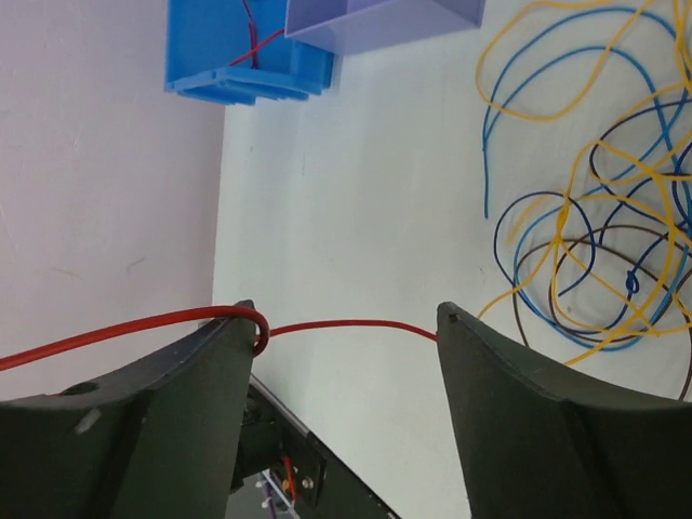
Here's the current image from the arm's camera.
depth at the lavender bin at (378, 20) - 32.6 centimeters
lateral correction for the lavender bin - Right
